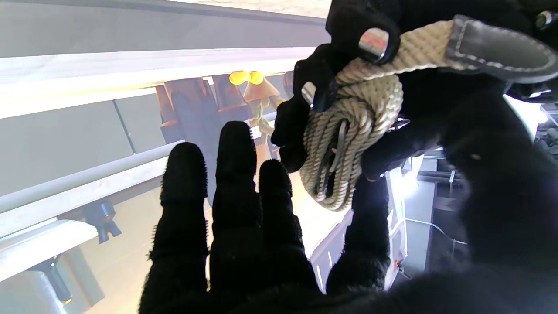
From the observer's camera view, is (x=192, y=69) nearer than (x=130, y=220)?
No

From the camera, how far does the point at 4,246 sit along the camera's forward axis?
269 mm

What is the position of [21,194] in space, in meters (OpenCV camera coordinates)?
(-0.311, 0.045, 0.282)

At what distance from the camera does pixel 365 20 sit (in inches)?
4.07

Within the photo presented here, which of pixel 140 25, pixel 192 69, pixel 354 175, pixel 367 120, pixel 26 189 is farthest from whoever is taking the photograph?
pixel 192 69

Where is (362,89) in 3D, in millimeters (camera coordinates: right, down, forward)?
(41, -33, 117)

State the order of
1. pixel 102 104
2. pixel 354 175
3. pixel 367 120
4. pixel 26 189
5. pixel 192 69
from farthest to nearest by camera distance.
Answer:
1. pixel 192 69
2. pixel 102 104
3. pixel 26 189
4. pixel 354 175
5. pixel 367 120

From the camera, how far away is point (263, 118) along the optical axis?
562mm

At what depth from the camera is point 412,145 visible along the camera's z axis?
0.12 meters

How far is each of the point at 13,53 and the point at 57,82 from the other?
5.0 cm

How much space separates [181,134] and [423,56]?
399 millimetres

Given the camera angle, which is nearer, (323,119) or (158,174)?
(323,119)

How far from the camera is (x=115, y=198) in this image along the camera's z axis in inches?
13.77

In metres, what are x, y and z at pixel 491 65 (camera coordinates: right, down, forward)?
(0.086, -0.037, 0.094)

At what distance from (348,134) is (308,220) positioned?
58.5 cm

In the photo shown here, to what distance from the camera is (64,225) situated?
0.31 metres

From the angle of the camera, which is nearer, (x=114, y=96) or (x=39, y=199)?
(x=39, y=199)

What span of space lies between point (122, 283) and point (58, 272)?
0.08 m

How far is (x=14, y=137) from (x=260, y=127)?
1.280ft

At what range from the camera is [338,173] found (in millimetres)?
144

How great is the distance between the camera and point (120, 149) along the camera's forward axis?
0.36 m

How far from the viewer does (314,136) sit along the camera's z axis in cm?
14.4

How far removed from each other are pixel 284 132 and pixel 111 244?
0.34 meters
